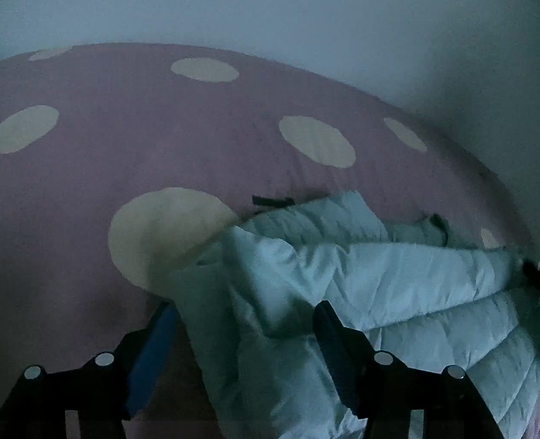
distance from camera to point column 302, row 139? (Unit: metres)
It's 0.329 m away.
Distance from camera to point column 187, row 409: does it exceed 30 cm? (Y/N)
N.
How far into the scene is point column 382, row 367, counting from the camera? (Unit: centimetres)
Somewhere near 6.9 cm.
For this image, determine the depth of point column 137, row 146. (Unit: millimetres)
Close to 233 mm.
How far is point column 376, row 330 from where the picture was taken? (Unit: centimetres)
It's 16.8 cm away.
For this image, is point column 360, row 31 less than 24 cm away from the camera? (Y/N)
N.
